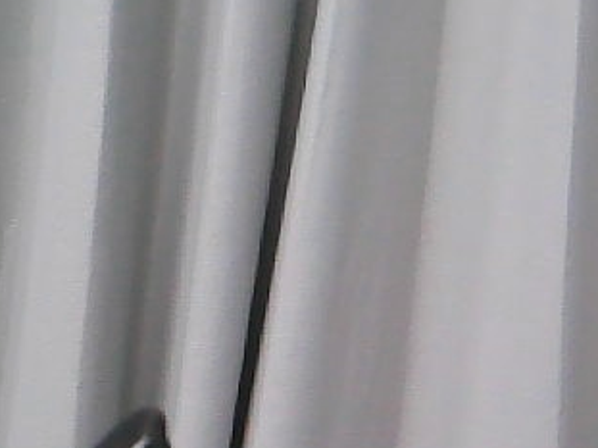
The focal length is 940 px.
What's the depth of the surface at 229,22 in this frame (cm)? Around 64.6 cm
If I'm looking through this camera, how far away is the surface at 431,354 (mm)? Around 669 mm
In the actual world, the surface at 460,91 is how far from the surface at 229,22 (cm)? Around 17.0 cm
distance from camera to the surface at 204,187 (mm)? Around 648 mm
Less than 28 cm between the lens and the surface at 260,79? No
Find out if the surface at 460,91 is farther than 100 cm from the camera No
